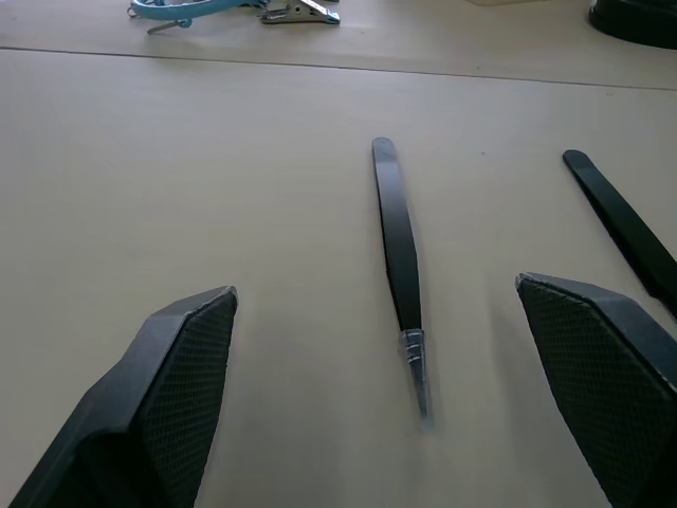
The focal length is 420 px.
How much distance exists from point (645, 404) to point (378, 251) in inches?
3.31

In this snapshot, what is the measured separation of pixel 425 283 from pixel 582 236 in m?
0.062

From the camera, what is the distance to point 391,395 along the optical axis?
0.103 meters

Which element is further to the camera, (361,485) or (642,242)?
(642,242)

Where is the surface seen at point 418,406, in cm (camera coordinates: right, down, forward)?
(1.9, 3.8, 10.1)

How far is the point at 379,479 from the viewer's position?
9.0 cm

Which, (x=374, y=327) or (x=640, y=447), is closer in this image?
(x=640, y=447)

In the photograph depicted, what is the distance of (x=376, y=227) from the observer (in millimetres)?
140

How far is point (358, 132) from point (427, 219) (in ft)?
0.179

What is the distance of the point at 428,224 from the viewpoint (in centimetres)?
14.2

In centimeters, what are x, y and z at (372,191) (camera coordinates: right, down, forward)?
(1.2, -2.2, 15.2)

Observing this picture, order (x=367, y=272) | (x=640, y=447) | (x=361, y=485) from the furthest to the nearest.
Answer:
(x=367, y=272), (x=361, y=485), (x=640, y=447)

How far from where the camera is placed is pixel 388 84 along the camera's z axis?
0.205 metres

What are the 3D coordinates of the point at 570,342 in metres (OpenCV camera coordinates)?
(0.043, 0.017, 0.077)

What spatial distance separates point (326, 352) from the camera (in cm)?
10.9

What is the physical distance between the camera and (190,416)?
0.069 m

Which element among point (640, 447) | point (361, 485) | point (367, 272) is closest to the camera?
point (640, 447)

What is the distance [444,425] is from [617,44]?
275 millimetres

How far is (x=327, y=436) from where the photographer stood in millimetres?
96

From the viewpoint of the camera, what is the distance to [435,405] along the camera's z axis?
102mm

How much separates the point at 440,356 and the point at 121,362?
7.7cm

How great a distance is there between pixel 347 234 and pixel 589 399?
83 mm

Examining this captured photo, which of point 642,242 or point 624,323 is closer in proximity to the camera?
point 624,323
